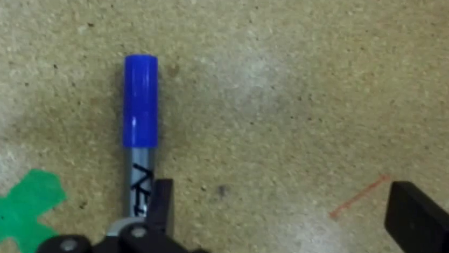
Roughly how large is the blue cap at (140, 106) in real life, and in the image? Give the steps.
Physical span ≈ 4.4 cm
Endpoints: (140, 55), (140, 147)
Span in the image = 147 - 55 = 92 px
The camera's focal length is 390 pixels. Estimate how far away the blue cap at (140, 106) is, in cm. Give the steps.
Depth = focal length × physical span / span in the image = 390 × 4.4 / 92 = 18.7 cm
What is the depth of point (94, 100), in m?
0.20
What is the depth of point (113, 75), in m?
0.20
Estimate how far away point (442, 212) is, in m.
0.13
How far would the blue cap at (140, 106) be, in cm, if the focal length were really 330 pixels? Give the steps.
Depth = focal length × physical span / span in the image = 330 × 4.4 / 92 = 15.8 cm
